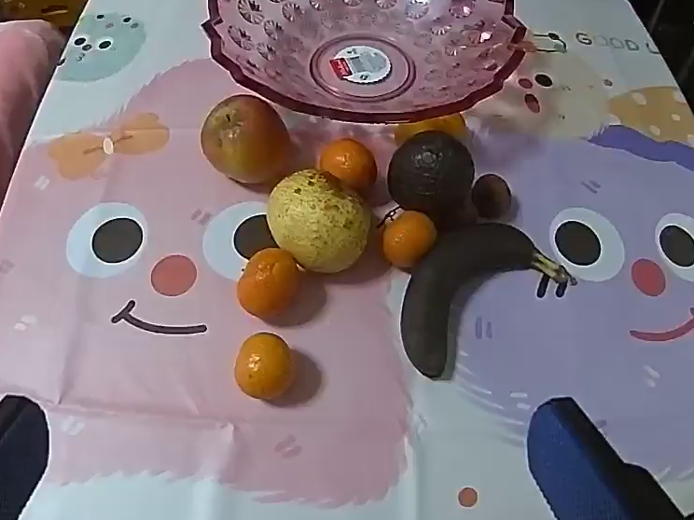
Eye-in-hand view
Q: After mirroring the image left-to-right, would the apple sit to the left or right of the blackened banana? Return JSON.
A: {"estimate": "right"}
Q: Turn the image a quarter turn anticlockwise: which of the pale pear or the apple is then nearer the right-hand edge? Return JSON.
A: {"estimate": "the pale pear"}
